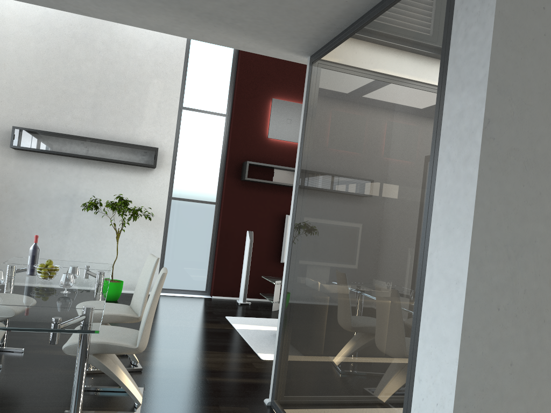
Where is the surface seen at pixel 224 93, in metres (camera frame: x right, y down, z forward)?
(-0.87, -1.91, 8.07)

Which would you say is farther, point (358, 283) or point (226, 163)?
point (226, 163)

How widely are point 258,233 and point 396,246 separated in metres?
5.88

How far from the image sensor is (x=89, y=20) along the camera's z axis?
7223 mm

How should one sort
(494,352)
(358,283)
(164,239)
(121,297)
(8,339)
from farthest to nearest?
(164,239) > (121,297) > (8,339) > (358,283) > (494,352)

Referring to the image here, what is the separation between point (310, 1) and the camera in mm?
2781

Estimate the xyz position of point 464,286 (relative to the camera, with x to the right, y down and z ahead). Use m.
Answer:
(0.70, 0.30, 1.77)

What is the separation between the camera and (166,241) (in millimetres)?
7809

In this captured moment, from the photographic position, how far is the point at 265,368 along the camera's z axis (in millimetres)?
4504

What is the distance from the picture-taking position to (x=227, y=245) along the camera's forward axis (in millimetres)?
7895

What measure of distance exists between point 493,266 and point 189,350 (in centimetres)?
367

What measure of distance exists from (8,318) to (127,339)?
3.10 ft

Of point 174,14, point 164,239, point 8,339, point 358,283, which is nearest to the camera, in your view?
point 358,283

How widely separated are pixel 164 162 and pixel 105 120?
107 cm

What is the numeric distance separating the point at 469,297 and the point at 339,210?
1.21 m

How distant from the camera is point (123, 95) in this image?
7.38 metres

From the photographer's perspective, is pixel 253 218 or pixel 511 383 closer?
pixel 511 383

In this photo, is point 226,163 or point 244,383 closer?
point 244,383

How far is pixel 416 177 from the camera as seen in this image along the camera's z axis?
215 cm

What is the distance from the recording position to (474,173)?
70.3 inches

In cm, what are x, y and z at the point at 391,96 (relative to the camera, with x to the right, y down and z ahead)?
(59, -56, 245)

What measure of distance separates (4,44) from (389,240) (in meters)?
6.87

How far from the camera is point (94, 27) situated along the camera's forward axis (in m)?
7.24
